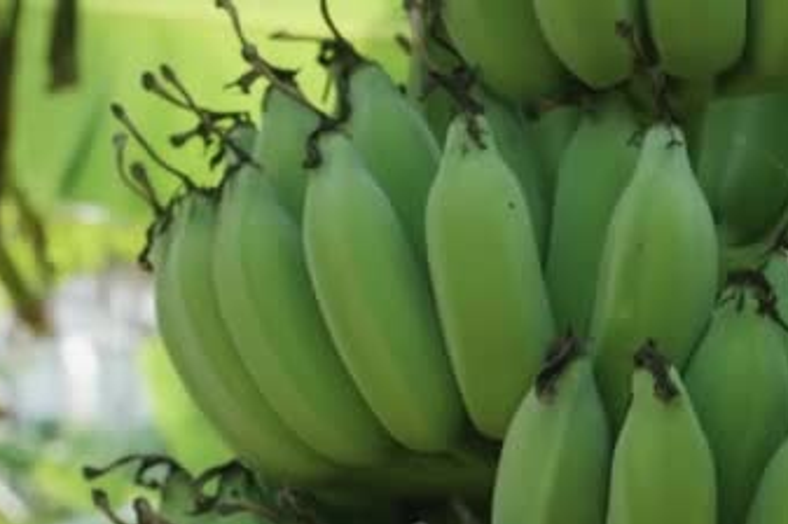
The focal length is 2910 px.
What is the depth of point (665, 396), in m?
0.95
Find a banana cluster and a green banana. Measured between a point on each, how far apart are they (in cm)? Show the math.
Banana cluster: at (496, 256), depth ~ 98.5 cm
Green banana: at (485, 277), depth ~ 98.6 cm
Difference in the image plane ~ 0.8 cm
Depth difference = 98.6 - 98.5 = 0.1 cm
Total distance = sqrt(difference in the image plane**2 + depth difference**2) = sqrt(0.8**2 + 0.1**2) = 0.8 cm
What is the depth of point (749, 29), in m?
1.04
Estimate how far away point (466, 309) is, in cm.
98.9
